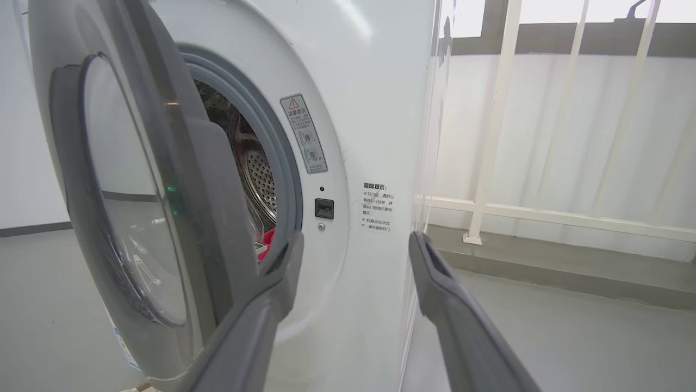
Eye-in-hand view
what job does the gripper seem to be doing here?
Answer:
loading or unloading laundry
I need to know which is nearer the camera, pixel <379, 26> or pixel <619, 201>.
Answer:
pixel <379, 26>
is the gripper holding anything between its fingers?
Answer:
no, it's empty
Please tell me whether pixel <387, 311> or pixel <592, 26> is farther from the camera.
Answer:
pixel <592, 26>
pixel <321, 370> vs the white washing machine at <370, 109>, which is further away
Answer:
pixel <321, 370>
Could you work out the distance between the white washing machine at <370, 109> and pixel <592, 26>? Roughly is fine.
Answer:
1.01 m
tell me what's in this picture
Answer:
a two-fingered gripper is in front of a white front-loading washing machine with its round door open, next to a white railing and a grey floor.
